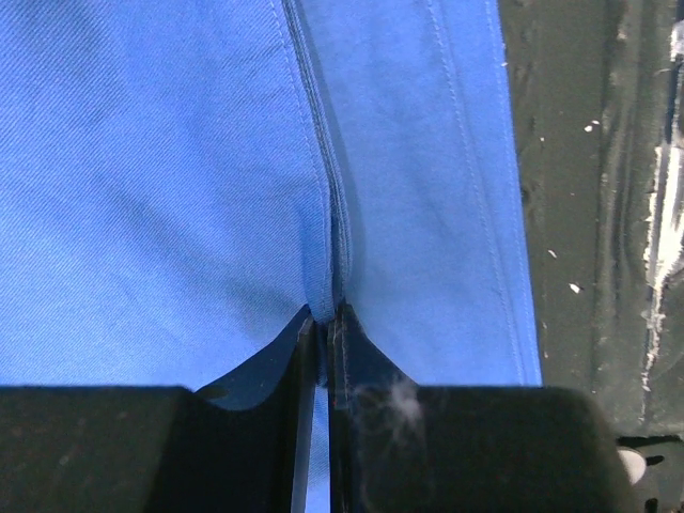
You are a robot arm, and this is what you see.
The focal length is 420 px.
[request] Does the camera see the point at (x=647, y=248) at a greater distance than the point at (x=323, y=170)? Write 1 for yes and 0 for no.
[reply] 1
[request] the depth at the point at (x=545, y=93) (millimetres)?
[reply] about 127 millimetres
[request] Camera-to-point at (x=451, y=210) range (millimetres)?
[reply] about 140 millimetres
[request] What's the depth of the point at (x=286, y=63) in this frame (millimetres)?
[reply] about 115 millimetres
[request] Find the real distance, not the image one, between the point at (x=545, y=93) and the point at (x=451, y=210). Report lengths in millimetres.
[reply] about 45 millimetres
